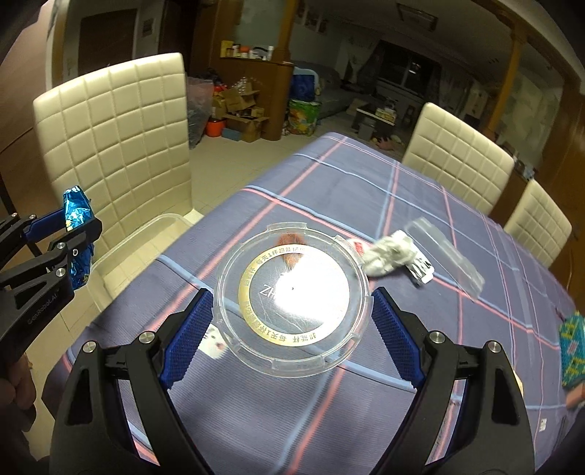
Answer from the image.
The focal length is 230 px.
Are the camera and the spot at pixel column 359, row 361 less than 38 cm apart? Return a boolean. True
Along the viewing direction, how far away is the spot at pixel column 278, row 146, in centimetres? 221.9 cm.
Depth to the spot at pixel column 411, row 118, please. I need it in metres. 4.675 m.
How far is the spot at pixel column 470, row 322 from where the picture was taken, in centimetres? 22.4 cm.
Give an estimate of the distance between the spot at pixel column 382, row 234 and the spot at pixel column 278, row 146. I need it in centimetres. 213.2 cm.
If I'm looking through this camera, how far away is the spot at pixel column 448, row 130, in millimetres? 532 mm.
